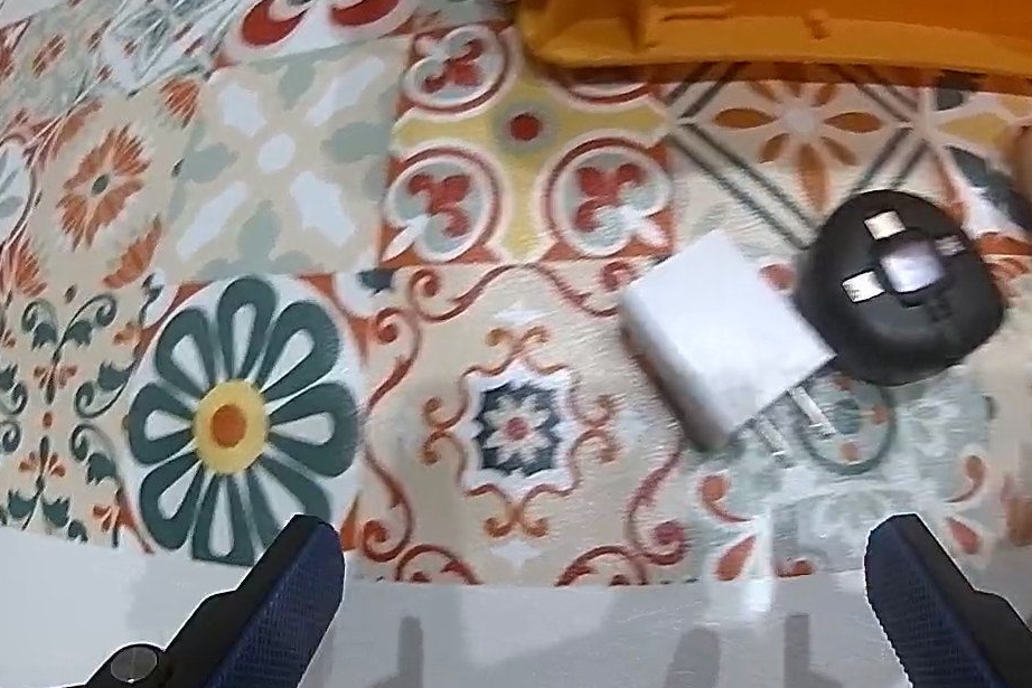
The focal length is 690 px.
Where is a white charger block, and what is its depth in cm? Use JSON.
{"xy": [714, 332], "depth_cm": 16.9}
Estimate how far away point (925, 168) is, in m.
0.208
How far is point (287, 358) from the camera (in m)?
0.195
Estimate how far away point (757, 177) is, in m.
0.208
